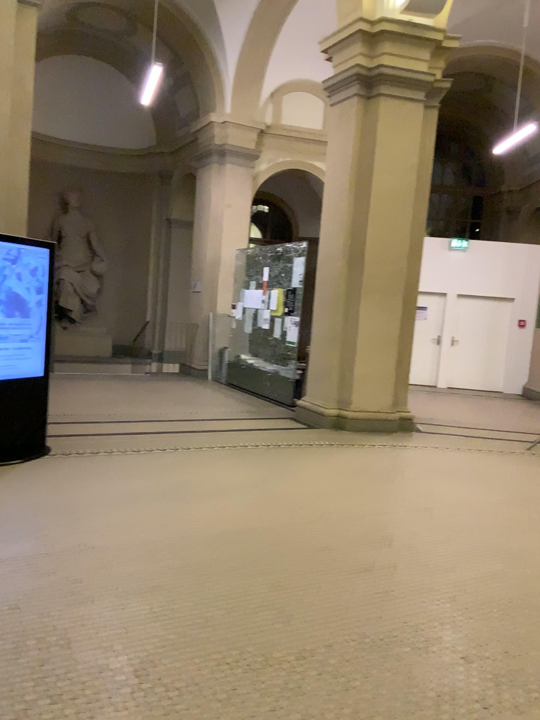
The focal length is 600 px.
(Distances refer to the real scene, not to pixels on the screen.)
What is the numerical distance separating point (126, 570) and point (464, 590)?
5.73 ft

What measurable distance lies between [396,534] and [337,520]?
40cm

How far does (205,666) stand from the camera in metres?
2.31

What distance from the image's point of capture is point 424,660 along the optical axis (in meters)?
2.45

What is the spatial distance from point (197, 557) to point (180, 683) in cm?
105

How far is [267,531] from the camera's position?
3693 millimetres

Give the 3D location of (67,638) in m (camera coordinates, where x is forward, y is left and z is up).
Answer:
(2.42, 0.82, -1.16)

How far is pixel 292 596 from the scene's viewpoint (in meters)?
2.90

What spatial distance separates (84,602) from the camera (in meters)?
2.70

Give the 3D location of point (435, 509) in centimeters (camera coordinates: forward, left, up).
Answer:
(435, -122, -115)

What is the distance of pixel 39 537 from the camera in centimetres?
336

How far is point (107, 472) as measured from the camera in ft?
15.1

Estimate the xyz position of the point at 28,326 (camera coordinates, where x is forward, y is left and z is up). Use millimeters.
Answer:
(4977, 2010, 216)

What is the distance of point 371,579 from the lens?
315 cm

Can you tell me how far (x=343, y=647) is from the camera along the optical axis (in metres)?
2.51
